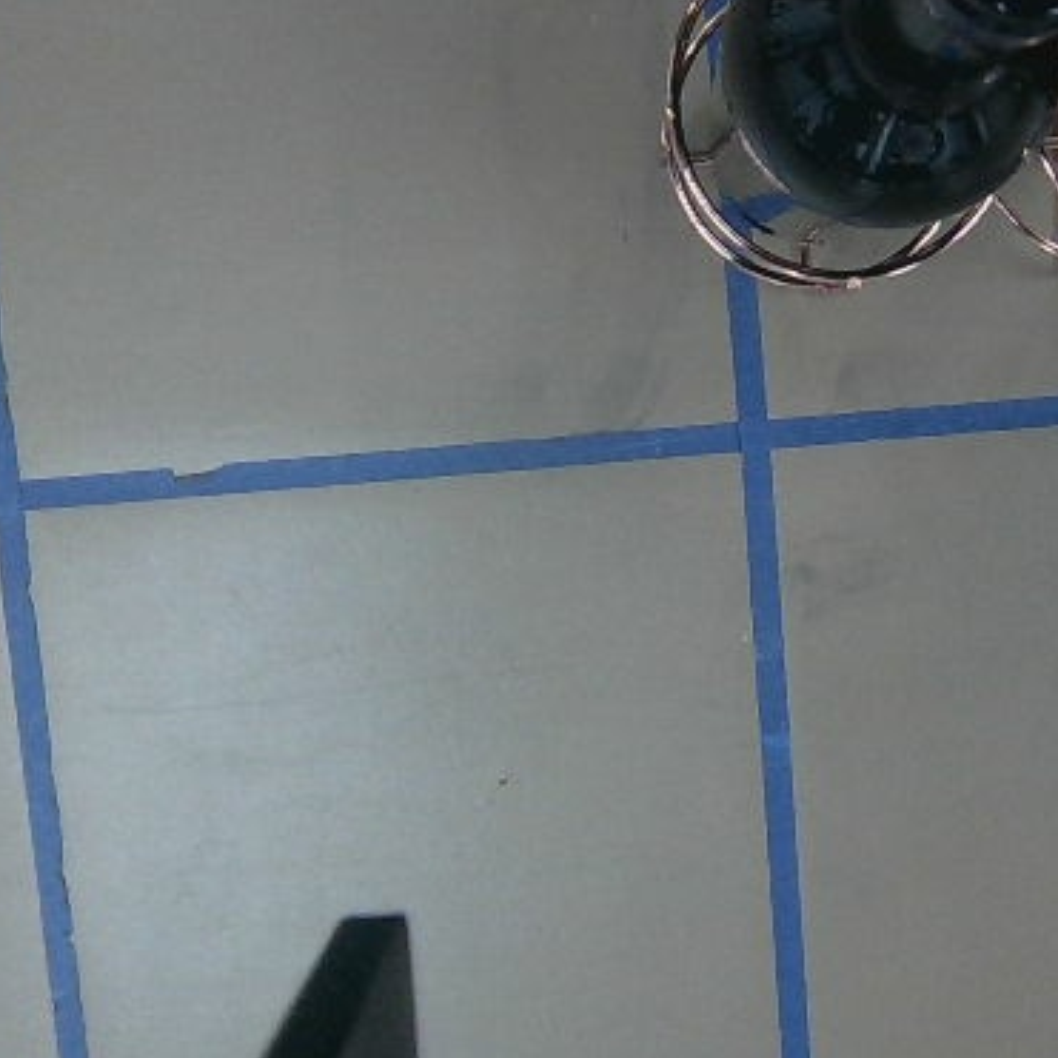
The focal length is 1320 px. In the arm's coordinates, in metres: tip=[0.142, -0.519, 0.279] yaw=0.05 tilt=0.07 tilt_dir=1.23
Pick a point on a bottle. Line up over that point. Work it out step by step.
Bottle: pixel (902, 12)
Where the gripper would land: (725, 598)
Gap right in the image ≈ 0.022 m
Gap up in the image ≈ 0.126 m
Image right, in the arm's axes = (cos(yaw), sin(yaw)) = (cos(0.05), sin(0.05)) = (0.999, 0.050)
Image up, in the arm's axes = (-sin(yaw), cos(yaw)) = (-0.050, 0.999)
Move = gap right · image right + gap up · image up = 0.022 · (0.999, 0.050) + 0.126 · (-0.050, 0.999) = (0.016, 0.127) m
Target = tip + move = (0.142, -0.519) + (0.016, 0.127) = (0.158, -0.392) m
Length of the move = √(0.016² + 0.127²) = 0.128 m
Lined up before moving (within 0.02 m)? 0.128 ≥ 0.02, so no
